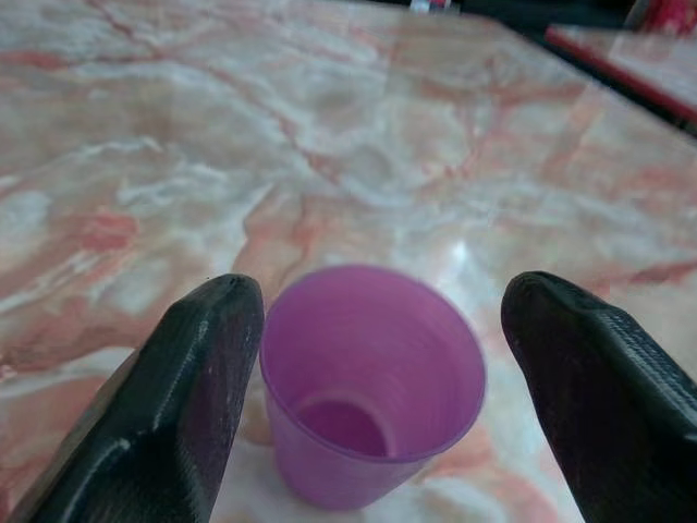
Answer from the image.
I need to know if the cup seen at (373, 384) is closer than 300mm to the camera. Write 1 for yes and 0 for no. 1
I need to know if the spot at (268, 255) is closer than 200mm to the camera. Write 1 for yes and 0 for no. 0
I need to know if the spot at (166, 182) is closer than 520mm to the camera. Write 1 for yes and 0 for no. 1
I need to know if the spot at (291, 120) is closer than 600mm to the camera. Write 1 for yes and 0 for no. 1
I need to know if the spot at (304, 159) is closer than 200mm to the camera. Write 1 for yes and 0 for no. 0
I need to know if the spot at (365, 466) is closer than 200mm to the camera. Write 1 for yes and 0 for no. 1
